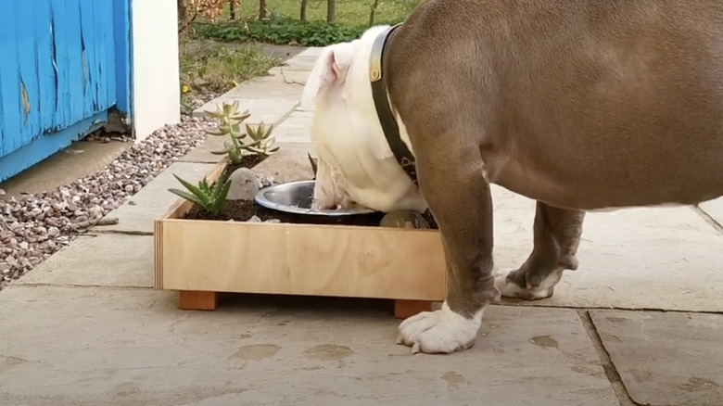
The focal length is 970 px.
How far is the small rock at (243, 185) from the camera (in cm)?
318.0
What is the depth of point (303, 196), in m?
3.166
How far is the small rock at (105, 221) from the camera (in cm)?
354.5
